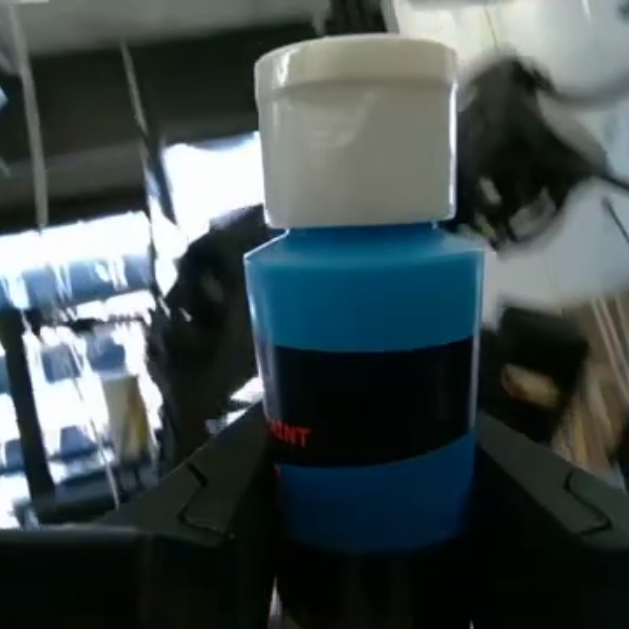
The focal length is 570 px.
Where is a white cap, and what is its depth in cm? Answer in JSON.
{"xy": [357, 93], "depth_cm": 7.1}
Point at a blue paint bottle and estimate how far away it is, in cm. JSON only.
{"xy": [364, 282], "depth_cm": 7.1}
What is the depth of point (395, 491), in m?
0.077
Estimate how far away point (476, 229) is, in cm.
29.0
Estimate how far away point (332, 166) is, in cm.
7.3
